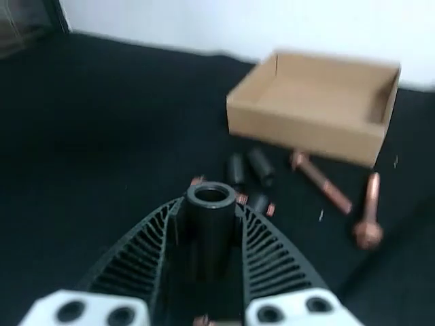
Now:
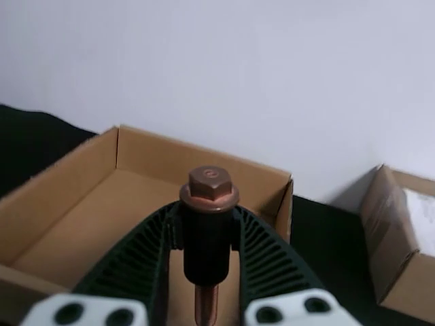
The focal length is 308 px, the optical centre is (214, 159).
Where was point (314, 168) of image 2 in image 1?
[417, 63]
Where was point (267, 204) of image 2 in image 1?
[377, 91]
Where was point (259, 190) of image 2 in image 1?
[371, 81]
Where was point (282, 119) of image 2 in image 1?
[389, 27]
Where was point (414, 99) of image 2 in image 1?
out of view
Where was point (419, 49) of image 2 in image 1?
out of view
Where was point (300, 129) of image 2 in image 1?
[404, 33]
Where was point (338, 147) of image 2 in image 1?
out of view
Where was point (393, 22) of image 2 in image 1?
out of view
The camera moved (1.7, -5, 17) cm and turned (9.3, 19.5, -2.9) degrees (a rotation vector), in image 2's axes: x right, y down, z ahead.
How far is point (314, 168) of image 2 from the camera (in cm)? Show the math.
Match in image 1: (417, 63)
Lens distortion: small
With the camera's turn undone = (417, 63) rotated by (-9.3, -19.5, 2.9) degrees = (289, 132)
Parallax in y = 132 - 168 = -36 px
Pixels from centre = 132 - 159 = -27 px
Depth = (focal length × move down - pixels from centre × move ahead) / parallax = (308 × (-5) - (-27) × 17) / (-36) = (-1540 - (-459)) / (-36) = -1081 / (-36) = 30.0 cm
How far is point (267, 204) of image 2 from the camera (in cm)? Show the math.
Match in image 1: (377, 91)
Lens distortion: small
With the camera's turn undone = (377, 91) rotated by (-9.3, -19.5, 2.9) degrees = (259, 152)
Parallax in y = 152 - 204 = -52 px
Pixels from centre = 152 - 159 = -7 px
Depth = (focal length × move down - pixels from centre × move ahead) / parallax = (308 × (-5) - (-7) × 17) / (-52) = (-1540 - (-119)) / (-52) = -1421 / (-52) = 27.3 cm
